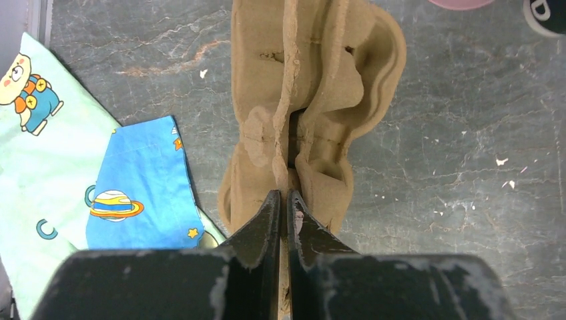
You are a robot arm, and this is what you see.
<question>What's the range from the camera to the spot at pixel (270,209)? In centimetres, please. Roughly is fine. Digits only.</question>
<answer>11</answer>
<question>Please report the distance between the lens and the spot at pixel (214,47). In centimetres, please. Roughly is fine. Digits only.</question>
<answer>30</answer>
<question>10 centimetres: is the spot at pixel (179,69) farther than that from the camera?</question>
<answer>Yep.</answer>
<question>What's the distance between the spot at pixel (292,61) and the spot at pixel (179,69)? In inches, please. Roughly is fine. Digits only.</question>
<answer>9</answer>
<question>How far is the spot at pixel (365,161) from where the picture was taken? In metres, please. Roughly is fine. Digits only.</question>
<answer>0.30</answer>
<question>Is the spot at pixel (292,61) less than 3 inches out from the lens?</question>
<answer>Nope.</answer>
